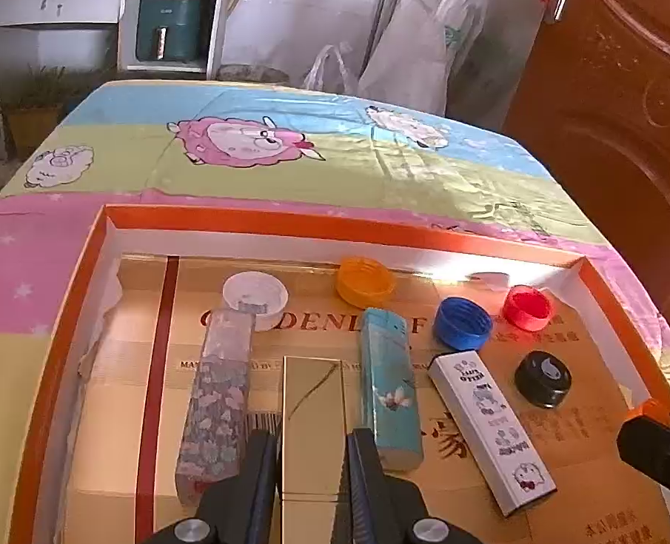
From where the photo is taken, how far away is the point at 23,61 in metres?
1.352

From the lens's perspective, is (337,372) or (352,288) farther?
(352,288)

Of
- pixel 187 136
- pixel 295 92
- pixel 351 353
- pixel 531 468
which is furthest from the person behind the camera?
pixel 295 92

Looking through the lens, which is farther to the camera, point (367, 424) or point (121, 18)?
point (121, 18)

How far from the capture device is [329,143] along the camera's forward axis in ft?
1.309

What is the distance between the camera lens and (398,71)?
132.9cm

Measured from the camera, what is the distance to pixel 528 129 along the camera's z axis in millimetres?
910

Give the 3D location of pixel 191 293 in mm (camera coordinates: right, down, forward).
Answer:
(-70, 10, 213)

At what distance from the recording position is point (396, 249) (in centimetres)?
25.3

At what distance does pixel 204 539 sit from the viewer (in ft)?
0.220

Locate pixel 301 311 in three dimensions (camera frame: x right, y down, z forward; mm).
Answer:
(-16, 19, 220)

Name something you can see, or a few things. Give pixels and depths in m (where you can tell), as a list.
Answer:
- black round cap (541,379): 0.201 m
- teal flowered lighter (389,390): 0.174 m
- red cap (526,309): 0.259 m
- clear patterned tube (218,401)
- white cap (255,294): 0.208 m
- white printed slim box (491,434): 0.168 m

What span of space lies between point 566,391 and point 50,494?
227 millimetres

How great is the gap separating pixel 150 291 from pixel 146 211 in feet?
0.133

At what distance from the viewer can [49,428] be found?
12.7 cm

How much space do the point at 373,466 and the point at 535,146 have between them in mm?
953

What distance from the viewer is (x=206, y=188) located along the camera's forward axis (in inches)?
11.81

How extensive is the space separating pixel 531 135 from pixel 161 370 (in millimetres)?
947
